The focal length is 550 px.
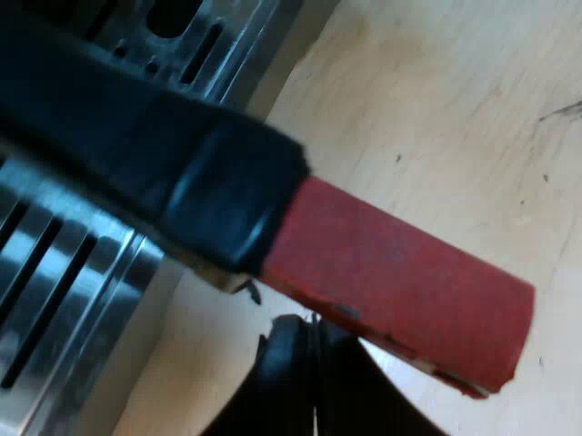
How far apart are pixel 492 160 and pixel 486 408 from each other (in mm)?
136

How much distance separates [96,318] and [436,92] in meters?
0.224

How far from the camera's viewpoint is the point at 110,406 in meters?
0.242

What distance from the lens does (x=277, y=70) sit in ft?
0.935

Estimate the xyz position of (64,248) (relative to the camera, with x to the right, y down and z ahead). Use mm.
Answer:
(-94, 7, 222)

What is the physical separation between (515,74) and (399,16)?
0.254 feet

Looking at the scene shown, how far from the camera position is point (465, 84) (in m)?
0.328

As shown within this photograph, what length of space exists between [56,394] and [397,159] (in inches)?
8.08

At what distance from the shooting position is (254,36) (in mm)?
258

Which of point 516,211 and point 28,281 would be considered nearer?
point 28,281

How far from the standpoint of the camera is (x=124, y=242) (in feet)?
0.741

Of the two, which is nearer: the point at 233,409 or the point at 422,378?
the point at 233,409

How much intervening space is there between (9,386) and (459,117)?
0.863ft

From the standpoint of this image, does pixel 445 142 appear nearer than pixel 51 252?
No

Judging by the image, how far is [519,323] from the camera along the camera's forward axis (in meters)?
0.097

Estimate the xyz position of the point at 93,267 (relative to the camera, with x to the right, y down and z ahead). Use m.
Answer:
(-0.082, 0.014, 0.222)

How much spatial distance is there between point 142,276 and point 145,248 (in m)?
0.012

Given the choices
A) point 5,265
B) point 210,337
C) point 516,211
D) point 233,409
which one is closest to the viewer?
point 233,409

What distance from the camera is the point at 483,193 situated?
1.022ft

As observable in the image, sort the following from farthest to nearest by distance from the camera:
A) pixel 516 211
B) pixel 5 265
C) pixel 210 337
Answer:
pixel 516 211
pixel 210 337
pixel 5 265

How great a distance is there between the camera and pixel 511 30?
0.341 meters

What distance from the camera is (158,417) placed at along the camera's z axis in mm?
262

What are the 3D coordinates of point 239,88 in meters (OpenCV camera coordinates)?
(-0.027, -0.066, 0.254)
